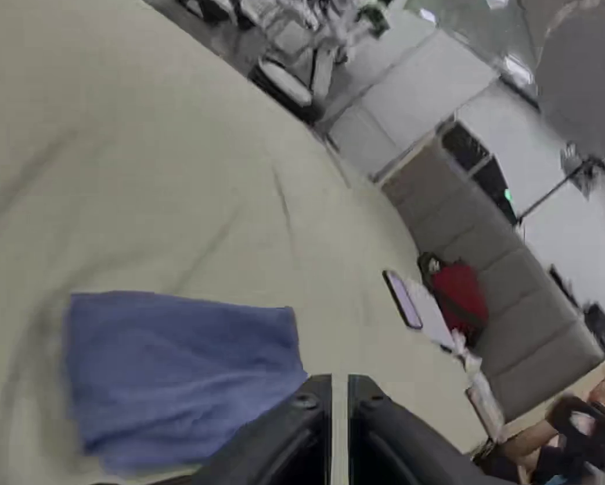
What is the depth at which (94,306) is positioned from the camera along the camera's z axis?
22.5cm

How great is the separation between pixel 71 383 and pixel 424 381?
603 millimetres

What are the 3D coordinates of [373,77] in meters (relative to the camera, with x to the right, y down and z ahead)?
(0.758, -1.836, 3.314)

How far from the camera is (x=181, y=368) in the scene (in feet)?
0.827

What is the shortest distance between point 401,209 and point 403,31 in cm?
303.9

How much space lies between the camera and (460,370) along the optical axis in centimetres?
77.2

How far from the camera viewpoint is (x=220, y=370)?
27.9 centimetres

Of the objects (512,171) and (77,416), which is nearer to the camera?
(77,416)

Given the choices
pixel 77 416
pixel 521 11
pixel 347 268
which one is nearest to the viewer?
pixel 77 416

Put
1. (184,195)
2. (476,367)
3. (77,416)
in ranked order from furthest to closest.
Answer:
1. (476,367)
2. (184,195)
3. (77,416)

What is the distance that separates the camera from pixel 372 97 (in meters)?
3.270

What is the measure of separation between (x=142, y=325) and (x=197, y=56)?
31.85 inches

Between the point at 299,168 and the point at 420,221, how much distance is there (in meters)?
0.655

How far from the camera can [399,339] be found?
2.061ft

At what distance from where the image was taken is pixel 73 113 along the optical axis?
1.057 feet

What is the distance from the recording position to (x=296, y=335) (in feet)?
1.302

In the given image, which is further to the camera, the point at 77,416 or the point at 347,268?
the point at 347,268

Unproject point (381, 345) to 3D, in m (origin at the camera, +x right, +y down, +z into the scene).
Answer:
(0.138, 0.185, 0.558)

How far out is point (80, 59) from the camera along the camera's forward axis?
38.3 cm

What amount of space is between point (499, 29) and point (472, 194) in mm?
8746

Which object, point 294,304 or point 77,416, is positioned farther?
point 294,304

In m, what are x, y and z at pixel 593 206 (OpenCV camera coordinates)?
(6.216, -0.744, 5.189)

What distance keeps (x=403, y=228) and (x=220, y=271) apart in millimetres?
1019
